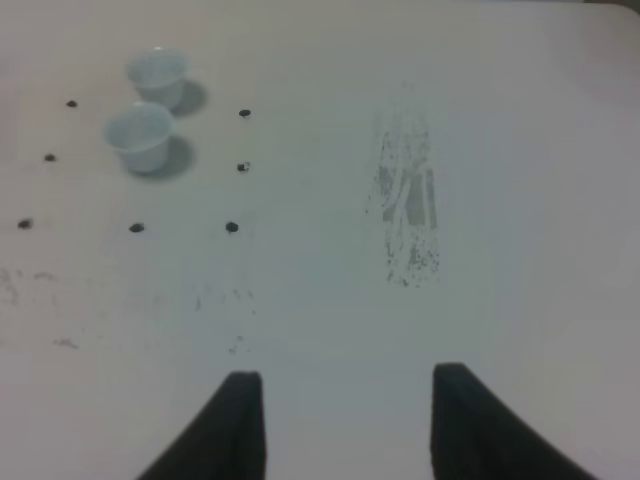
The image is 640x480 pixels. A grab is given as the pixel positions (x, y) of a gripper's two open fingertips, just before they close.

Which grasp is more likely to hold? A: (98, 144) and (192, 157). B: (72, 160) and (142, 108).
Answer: A

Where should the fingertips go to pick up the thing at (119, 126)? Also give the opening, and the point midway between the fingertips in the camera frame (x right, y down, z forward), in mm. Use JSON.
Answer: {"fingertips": [[96, 164], [192, 141]], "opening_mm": 79, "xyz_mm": [-147, -74, 509]}

